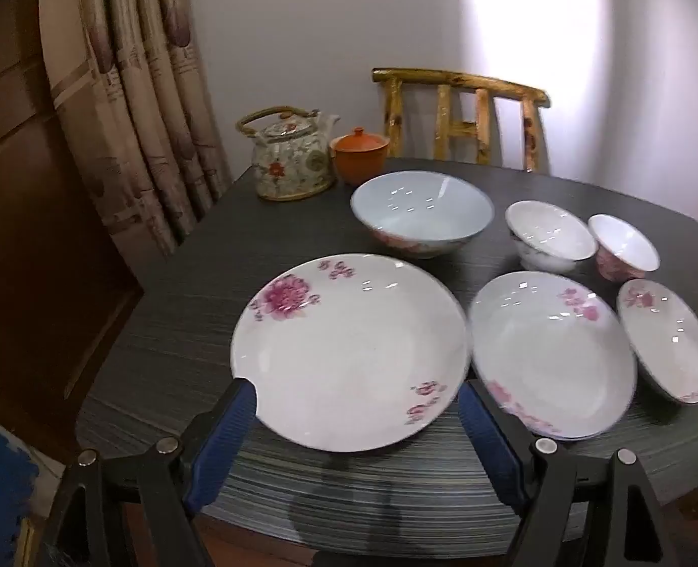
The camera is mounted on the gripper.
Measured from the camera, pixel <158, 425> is 210 millimeters away.
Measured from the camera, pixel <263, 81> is 672 millimeters away.
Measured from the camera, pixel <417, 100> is 640 millimeters away.
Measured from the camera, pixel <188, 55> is 589 millimeters away.
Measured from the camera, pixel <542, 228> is 315 millimeters away.
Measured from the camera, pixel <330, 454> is 195 millimeters away.
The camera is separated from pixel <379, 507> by 164 millimeters.
